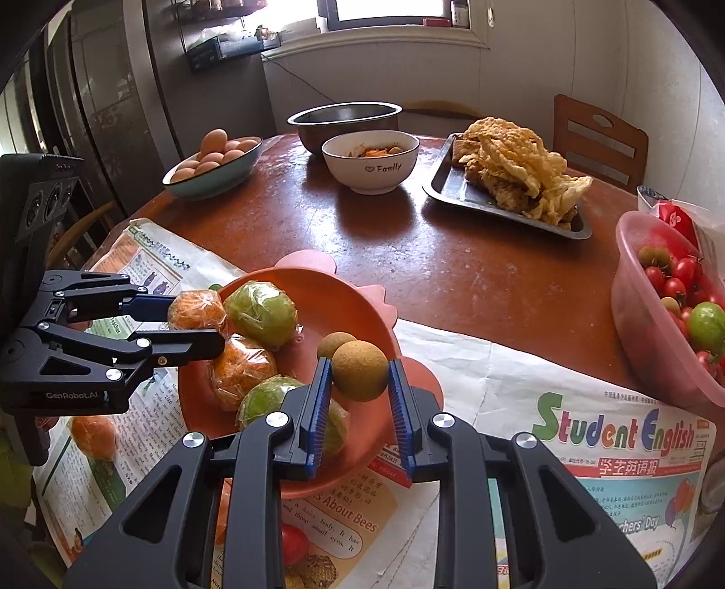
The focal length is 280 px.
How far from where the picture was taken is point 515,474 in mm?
55

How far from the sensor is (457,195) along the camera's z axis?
0.303m

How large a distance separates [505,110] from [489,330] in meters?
1.067

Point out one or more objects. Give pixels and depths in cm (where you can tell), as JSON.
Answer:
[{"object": "orange bear-shaped plate", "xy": [344, 299], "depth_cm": 18.4}, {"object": "wrapped orange", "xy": [197, 310], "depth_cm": 14.6}, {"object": "red fruit", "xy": [294, 543]}]

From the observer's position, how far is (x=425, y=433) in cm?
7.6

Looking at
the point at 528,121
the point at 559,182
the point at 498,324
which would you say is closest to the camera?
the point at 498,324

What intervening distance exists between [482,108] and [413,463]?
46.28 inches

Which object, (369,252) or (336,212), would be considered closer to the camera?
(369,252)

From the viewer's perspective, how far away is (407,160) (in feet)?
0.885

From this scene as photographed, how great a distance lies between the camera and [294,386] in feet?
0.419

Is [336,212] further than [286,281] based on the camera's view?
Yes

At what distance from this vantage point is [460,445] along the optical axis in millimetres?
65

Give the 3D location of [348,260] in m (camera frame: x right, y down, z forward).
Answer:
(-0.009, -0.034, 0.242)

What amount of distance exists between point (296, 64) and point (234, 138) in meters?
0.426

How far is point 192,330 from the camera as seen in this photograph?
12.9 cm

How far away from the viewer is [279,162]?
0.432 m

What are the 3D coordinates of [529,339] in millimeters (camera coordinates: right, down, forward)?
(123, 29, 173)

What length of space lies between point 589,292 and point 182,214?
52.4cm
